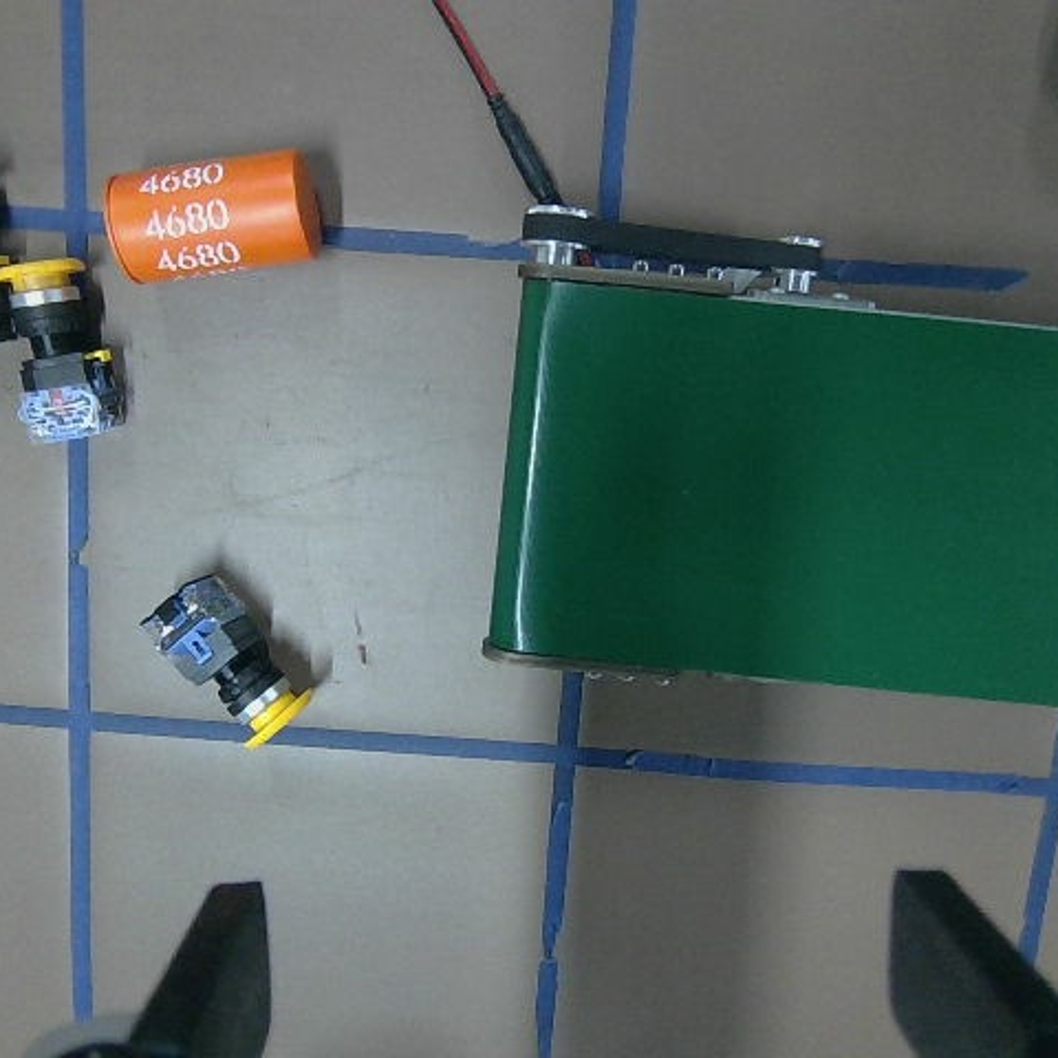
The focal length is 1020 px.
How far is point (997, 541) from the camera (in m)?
0.404
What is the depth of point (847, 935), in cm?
51.6
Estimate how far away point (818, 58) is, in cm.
43.9
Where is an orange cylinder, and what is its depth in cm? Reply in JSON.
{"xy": [217, 214], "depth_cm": 41.6}
